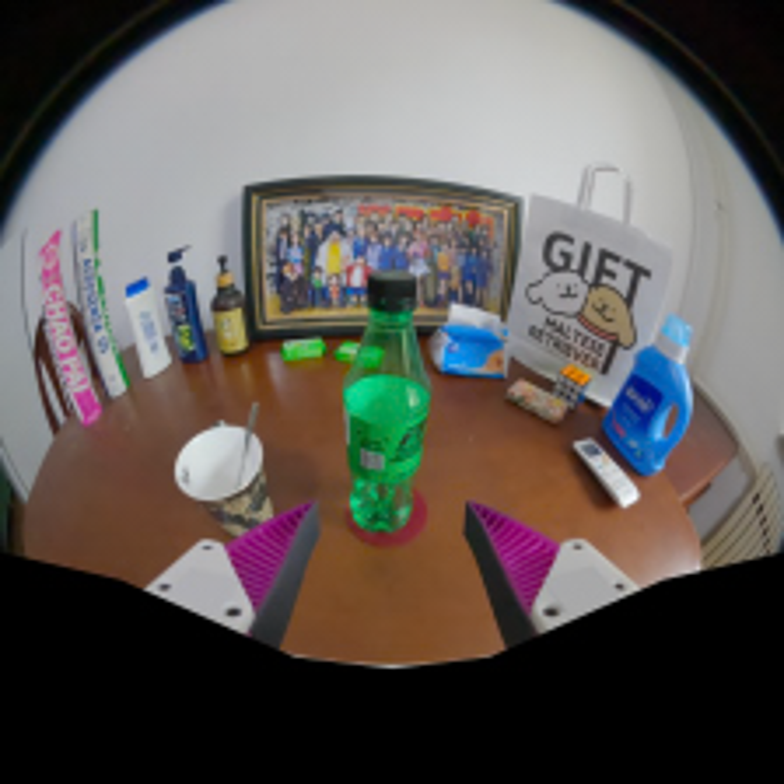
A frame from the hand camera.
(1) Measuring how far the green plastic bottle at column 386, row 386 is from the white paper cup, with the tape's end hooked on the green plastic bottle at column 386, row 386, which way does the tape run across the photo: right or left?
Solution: left
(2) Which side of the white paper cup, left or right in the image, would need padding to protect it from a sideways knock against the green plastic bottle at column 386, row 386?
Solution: right
